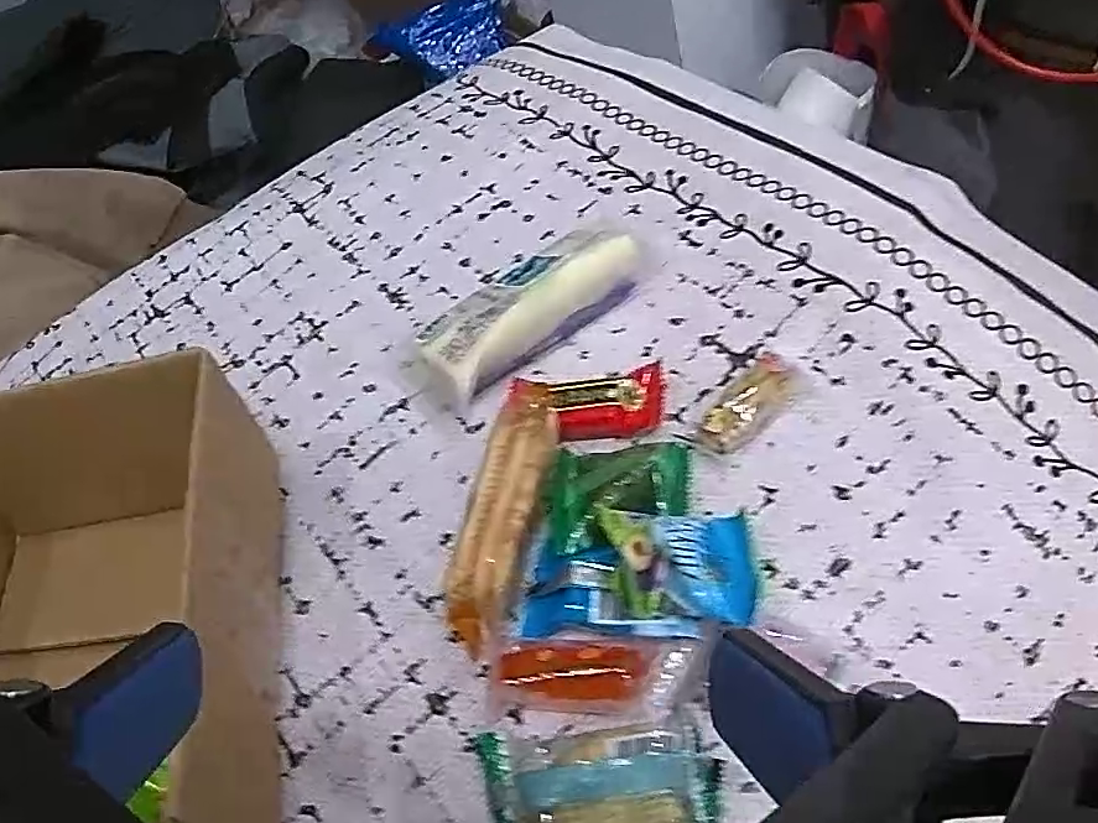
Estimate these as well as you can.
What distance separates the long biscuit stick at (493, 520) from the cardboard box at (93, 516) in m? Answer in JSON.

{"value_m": 0.216}

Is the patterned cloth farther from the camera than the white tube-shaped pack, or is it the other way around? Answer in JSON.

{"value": "white tube-shaped pack"}

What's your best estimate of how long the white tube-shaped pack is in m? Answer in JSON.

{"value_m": 0.124}

